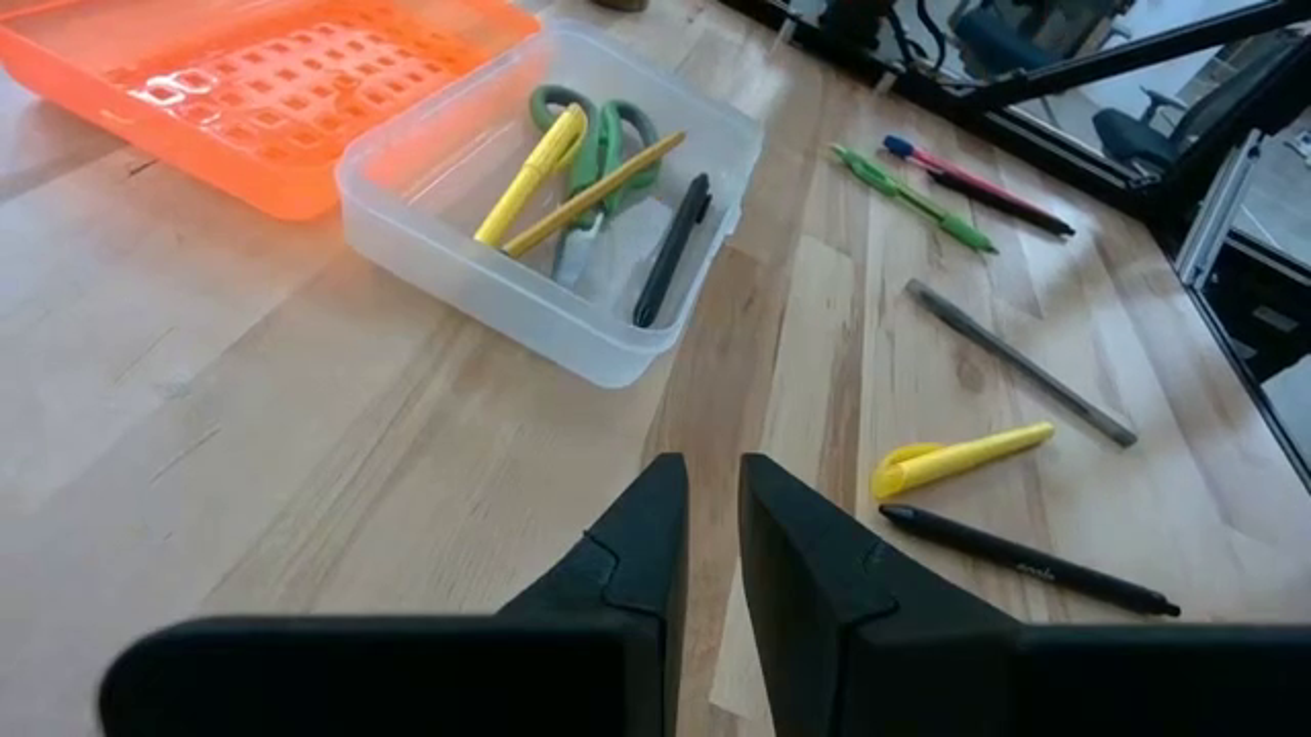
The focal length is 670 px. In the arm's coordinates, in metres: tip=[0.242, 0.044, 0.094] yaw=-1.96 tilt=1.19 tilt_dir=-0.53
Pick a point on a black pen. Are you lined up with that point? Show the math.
Black pen: pixel (922, 523)
Spot straight below the gripper: (570, 710)
Gap right in the picture ≈ 0.132 m
Gap up in the picture ≈ 0.086 m
Picture right, in the arm's axes = (cos(yaw), sin(yaw)) = (cos(-1.96), sin(-1.96)) = (-0.379, -0.925)
Picture up, in the arm's axes = (-sin(yaw), cos(yaw)) = (0.925, -0.379)
Move = gap right × picture right + gap up × picture up = 0.132 × (-0.379, -0.925) + 0.086 × (0.925, -0.379) = (0.030, -0.155) m
Target = tip + move = (0.242, 0.044) + (0.030, -0.155) = (0.272, -0.111) m
Distance to move = √(0.030² + (-0.155)²) = 0.158 m
Lined up (within 0.02 m)? 0.158 ≥ 0.02, so no
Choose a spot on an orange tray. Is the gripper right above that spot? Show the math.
Orange tray: pixel (238, 84)
Spot straight below the gripper: (570, 710)
Gap right in the picture ≈ -0.178 m
Gap up in the picture ≈ 0.226 m
Picture right, in the arm's axes = (cos(yaw), sin(yaw)) = (cos(-1.96), sin(-1.96)) = (-0.379, -0.925)
Picture up, in the arm's axes = (-sin(yaw), cos(yaw)) = (0.925, -0.379)
Move = gap right × picture right + gap up × picture up = -0.178 × (-0.379, -0.925) + 0.226 × (0.925, -0.379) = (0.277, 0.079) m
Target = tip + move = (0.242, 0.044) + (0.277, 0.079) = (0.519, 0.123) m
Distance to move = √(0.277² + 0.079²) = 0.288 m
Lined up (within 0.02 m)? 0.288 ≥ 0.02, so no
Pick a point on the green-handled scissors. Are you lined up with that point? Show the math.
Green-handled scissors: pixel (599, 160)
Spot straight below the gripper: (570, 710)
Gap right in the picture ≈ -0.020 m (measured in the arm's xy plane; from this camera angle, the point appears right of the landing spot)
Gap up in the picture ≈ 0.253 m
Picture right, in the arm's axes = (cos(yaw), sin(yaw)) = (cos(-1.96), sin(-1.96)) = (-0.379, -0.925)
Picture up, in the arm's axes = (-sin(yaw), cos(yaw)) = (0.925, -0.379)
Move = gap right × picture right + gap up × picture up = -0.020 × (-0.379, -0.925) + 0.253 × (0.925, -0.379) = (0.242, -0.077) m
Target = tip + move = (0.242, 0.044) + (0.242, -0.077) = (0.484, -0.033) m
Distance to move = √(0.242² + (-0.077)²) = 0.254 m
Lined up (within 0.02 m)? 0.254 ≥ 0.02, so no
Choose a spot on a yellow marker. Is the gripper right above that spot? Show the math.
Yellow marker: pixel (916, 463)
Spot straight below the gripper: (570, 710)
Gap right in the picture ≈ 0.134 m
Gap up in the picture ≈ 0.112 m
Picture right, in the arm's axes = (cos(yaw), sin(yaw)) = (cos(-1.96), sin(-1.96)) = (-0.379, -0.925)
Picture up, in the arm's axes = (-sin(yaw), cos(yaw)) = (0.925, -0.379)
Move = gap right × picture right + gap up × picture up = 0.134 × (-0.379, -0.925) + 0.112 × (0.925, -0.379) = (0.053, -0.166) m
Target = tip + move = (0.242, 0.044) + (0.053, -0.166) = (0.295, -0.122) m
Distance to move = √(0.053² + (-0.166)²) = 0.174 m
Lined up (within 0.02 m)? 0.174 ≥ 0.02, so no
